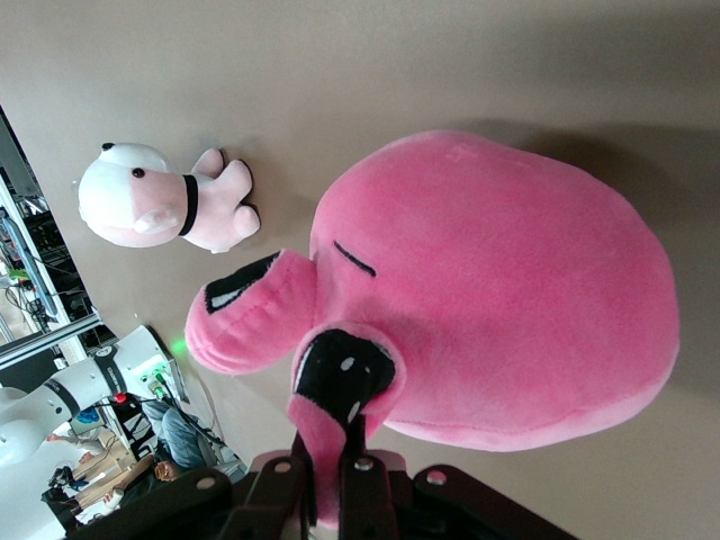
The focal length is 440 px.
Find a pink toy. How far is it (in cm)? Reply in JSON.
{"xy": [480, 303], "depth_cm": 17.5}
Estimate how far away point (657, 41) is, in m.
0.219
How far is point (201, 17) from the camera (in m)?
0.469
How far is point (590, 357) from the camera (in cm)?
16.9
